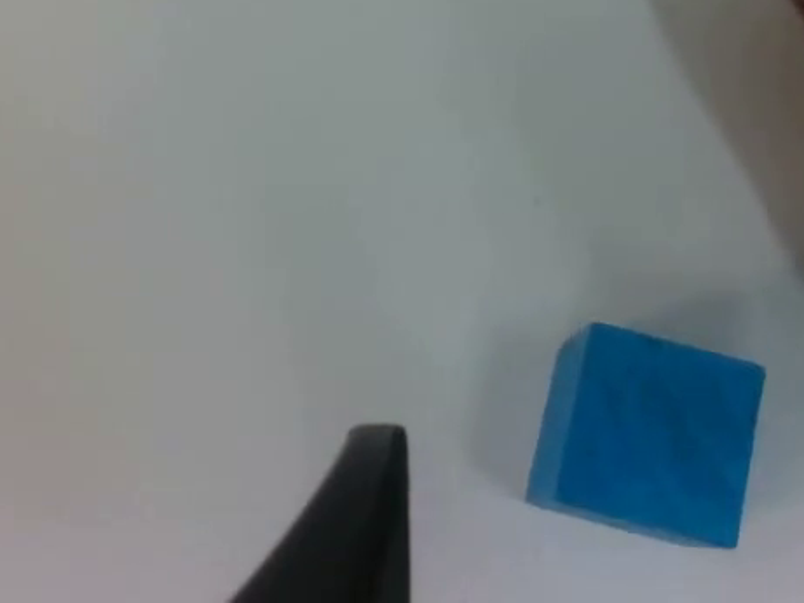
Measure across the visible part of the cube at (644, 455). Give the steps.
Real span ≈ 5.0 cm
Opposite edges: (626, 528), (673, 342)
Span in pixels = √((673 − 626)² + (528 − 342)²) = 192 px
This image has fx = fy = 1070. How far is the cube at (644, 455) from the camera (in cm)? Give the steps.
Depth = focal length × real span / span in pixels = 1070 × 5.0 / 192 = 27.9 cm
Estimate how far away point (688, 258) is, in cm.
34.4
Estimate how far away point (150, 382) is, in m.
0.320
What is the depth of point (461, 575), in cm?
31.2
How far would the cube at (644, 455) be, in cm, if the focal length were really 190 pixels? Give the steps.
Depth = focal length × real span / span in pixels = 190 × 5.0 / 192 = 4.9 cm
